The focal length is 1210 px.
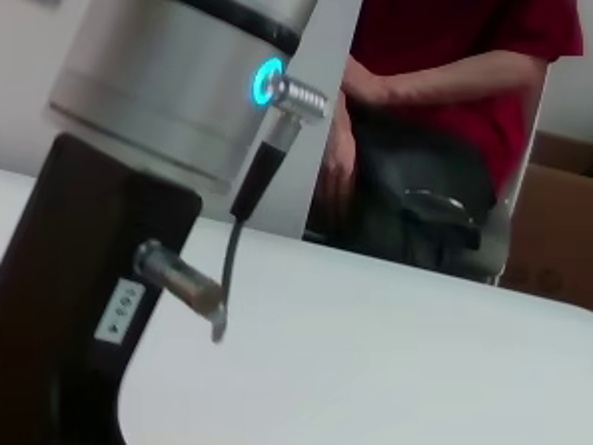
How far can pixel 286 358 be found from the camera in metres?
0.611

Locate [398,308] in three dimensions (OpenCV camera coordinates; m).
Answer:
(0.058, 0.049, 0.712)

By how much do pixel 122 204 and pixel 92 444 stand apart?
0.218 feet

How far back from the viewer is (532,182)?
269.4 centimetres

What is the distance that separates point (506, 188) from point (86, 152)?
75.85 inches

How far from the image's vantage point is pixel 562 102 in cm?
297.8

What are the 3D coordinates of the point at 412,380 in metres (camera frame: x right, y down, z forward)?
(0.057, 0.079, 0.622)

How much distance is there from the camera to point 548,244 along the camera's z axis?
2.740m

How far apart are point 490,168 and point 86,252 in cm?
182.7

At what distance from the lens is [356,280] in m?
0.739

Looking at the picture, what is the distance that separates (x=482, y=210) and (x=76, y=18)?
1.338 metres

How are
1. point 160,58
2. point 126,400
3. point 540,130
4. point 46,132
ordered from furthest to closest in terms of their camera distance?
point 540,130 > point 46,132 > point 126,400 > point 160,58

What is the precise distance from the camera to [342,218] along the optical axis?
203.3cm

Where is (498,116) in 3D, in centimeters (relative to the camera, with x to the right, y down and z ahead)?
(33.9, -18.0, 213.2)

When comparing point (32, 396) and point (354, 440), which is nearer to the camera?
point (32, 396)

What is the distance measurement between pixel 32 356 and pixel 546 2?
6.109 ft

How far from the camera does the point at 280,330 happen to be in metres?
0.641

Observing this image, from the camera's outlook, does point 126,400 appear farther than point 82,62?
Yes

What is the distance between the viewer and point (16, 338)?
0.326 m

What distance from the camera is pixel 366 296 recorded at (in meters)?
0.717

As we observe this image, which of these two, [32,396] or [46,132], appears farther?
[46,132]

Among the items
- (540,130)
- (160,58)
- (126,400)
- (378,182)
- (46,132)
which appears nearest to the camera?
(160,58)

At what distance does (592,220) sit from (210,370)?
2250 millimetres
